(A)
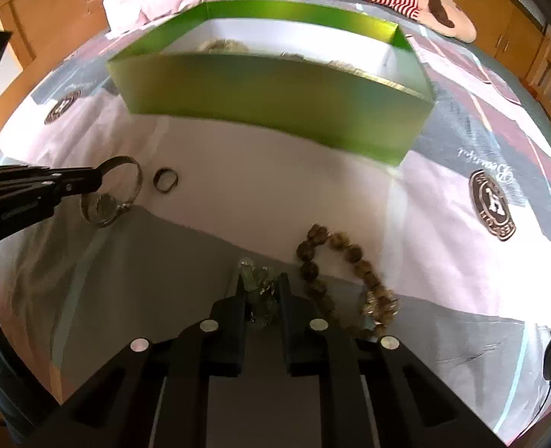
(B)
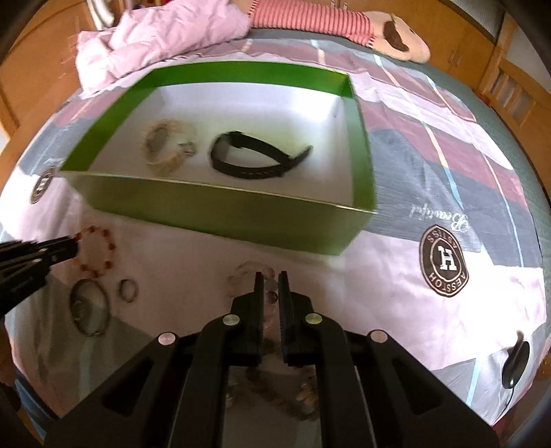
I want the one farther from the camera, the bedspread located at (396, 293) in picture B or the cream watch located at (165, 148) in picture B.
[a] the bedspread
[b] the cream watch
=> [b]
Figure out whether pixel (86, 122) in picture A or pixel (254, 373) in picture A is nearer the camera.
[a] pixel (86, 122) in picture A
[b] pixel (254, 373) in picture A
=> [b]
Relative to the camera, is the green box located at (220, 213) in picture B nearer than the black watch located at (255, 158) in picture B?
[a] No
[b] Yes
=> [b]
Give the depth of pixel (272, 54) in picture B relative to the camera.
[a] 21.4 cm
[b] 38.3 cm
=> [b]
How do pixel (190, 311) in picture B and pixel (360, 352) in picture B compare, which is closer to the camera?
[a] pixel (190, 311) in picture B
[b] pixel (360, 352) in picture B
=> [b]
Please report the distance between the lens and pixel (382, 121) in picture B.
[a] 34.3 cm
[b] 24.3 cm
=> [b]
